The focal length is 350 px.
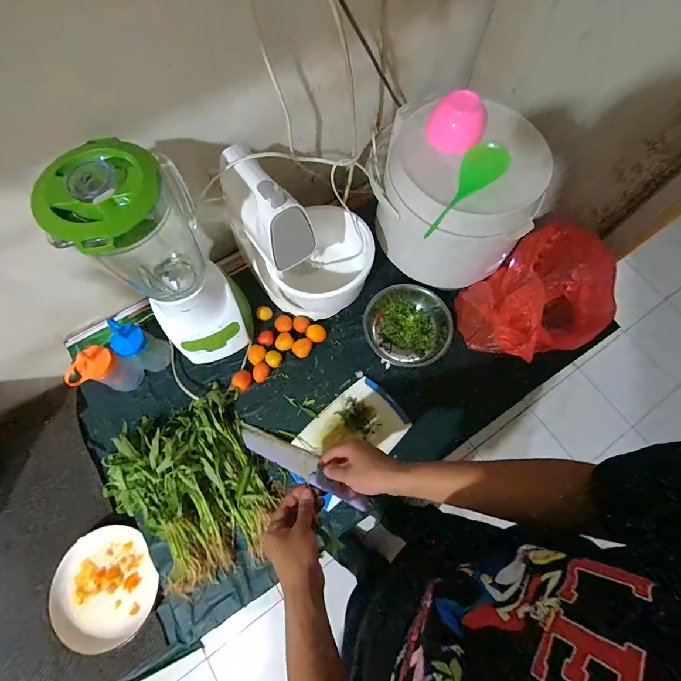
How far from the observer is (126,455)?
619 millimetres

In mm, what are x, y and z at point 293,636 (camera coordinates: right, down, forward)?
(-52, 329, 384)

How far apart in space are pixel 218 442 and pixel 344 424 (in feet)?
0.793

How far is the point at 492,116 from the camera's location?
24.70 inches

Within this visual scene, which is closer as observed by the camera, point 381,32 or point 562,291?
point 381,32

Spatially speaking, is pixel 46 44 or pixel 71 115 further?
pixel 71 115

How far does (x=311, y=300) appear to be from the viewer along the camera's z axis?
68.2 cm

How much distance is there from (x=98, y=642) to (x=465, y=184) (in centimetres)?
99.8

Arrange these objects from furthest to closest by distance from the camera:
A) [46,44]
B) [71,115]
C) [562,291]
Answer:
1. [562,291]
2. [71,115]
3. [46,44]

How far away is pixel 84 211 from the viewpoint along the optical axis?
401 millimetres

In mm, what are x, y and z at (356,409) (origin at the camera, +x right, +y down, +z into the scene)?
(31, 139, 698)

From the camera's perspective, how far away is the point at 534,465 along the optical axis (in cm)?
44.0

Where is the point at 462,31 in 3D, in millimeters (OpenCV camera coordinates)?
(249, -632, 707)

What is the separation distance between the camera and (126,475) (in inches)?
24.28

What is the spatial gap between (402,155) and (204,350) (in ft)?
1.692

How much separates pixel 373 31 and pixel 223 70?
26.4 centimetres

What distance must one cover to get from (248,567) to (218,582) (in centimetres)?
5.2

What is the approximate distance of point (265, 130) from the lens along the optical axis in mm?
647

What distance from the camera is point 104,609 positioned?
0.622 metres

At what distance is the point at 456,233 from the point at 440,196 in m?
0.072

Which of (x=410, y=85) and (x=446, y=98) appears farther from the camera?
(x=410, y=85)

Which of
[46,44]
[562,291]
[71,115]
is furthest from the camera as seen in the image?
[562,291]

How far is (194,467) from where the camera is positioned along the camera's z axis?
0.628 metres
